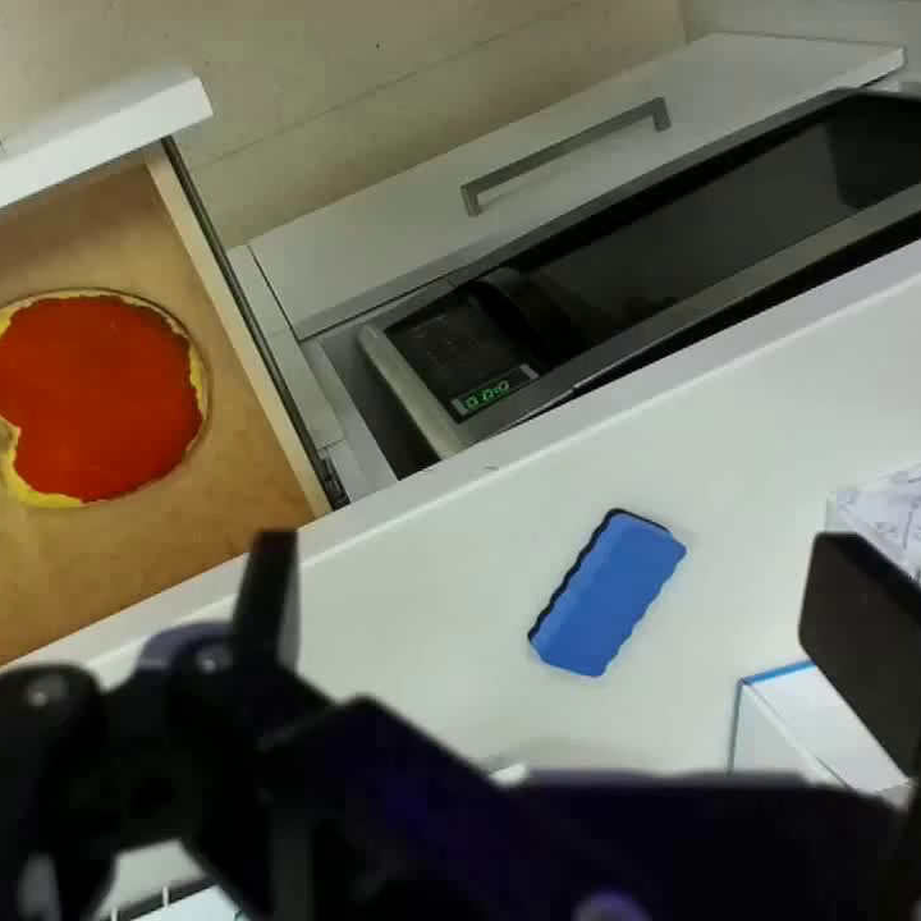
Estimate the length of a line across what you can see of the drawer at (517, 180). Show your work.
True size ~ 69.5 cm
Edges: (274, 291), (822, 42)
Apparent size = sqrt((822 - 274)**2 + (291 - 42)**2) = 602 px
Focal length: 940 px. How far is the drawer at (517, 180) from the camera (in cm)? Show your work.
Distance from the camera = focal length * true size / apparent size = 940 * 69.5 / 602 = 108.5 cm
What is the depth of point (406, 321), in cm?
87.5
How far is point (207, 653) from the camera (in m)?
0.12
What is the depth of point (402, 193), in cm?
115.9
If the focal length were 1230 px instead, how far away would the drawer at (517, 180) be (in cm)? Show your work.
Distance from the camera = focal length * true size / apparent size = 1230 * 69.5 / 602 = 142.0 cm
